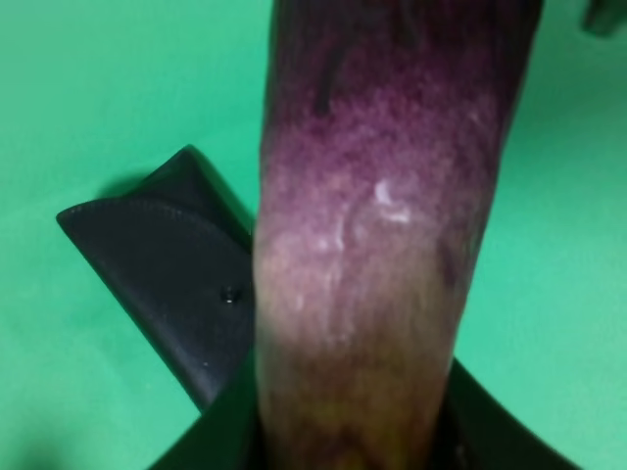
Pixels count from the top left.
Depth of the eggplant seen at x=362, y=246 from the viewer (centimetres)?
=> 6.7
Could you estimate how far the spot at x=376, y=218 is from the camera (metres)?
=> 0.066
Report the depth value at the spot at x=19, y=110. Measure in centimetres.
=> 17.3
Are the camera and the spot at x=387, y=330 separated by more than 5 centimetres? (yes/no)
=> yes
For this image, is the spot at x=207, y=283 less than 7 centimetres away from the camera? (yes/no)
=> no
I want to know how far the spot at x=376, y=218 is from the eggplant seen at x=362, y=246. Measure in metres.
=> 0.003
